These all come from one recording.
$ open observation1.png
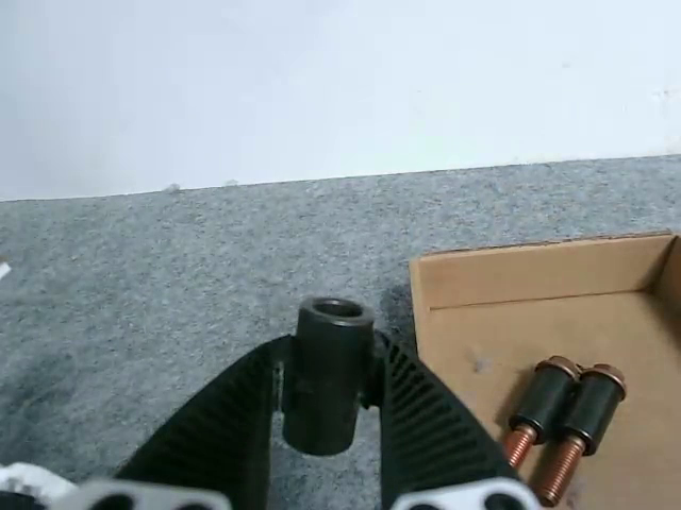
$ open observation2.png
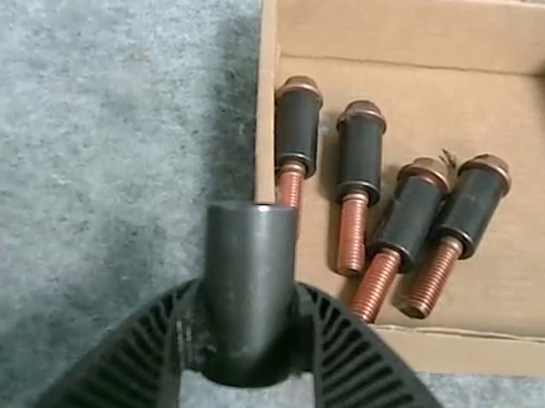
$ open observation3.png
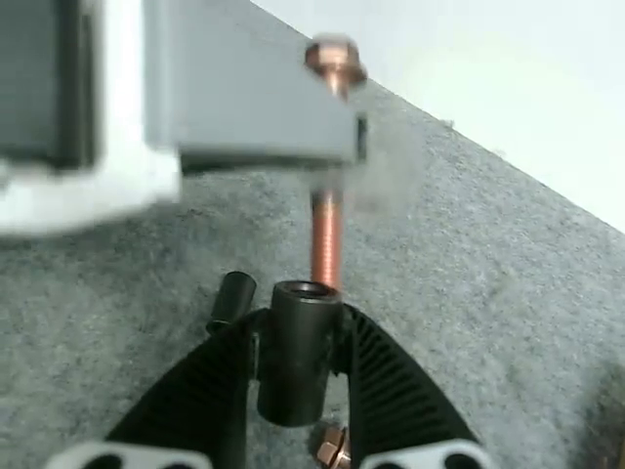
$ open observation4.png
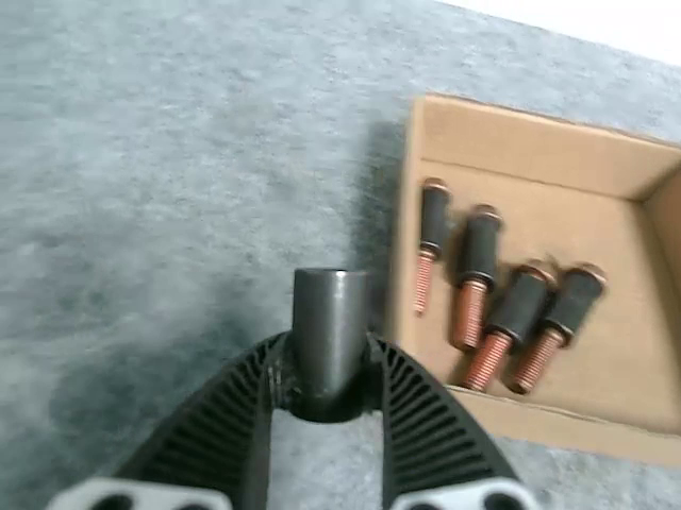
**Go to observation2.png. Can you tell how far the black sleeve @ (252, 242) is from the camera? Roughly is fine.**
around 117 mm

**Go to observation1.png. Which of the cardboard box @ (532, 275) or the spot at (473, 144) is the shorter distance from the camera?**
the cardboard box @ (532, 275)

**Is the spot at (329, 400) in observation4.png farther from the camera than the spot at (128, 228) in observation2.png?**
no

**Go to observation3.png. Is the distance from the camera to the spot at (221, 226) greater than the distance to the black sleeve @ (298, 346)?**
yes

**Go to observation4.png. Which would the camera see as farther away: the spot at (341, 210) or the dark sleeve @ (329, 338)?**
the spot at (341, 210)

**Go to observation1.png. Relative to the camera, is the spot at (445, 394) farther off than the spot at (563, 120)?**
no

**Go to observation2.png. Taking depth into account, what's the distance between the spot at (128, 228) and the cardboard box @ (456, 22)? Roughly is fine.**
around 167 mm

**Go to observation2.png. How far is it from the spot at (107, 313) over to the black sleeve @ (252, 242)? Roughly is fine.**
around 90 mm

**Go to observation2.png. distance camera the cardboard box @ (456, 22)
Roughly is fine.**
around 253 mm

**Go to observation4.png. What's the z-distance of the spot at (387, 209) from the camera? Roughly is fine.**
around 244 mm

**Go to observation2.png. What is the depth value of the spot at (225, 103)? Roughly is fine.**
around 247 mm

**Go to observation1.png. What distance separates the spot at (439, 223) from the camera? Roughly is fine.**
around 377 mm

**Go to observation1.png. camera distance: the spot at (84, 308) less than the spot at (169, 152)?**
yes

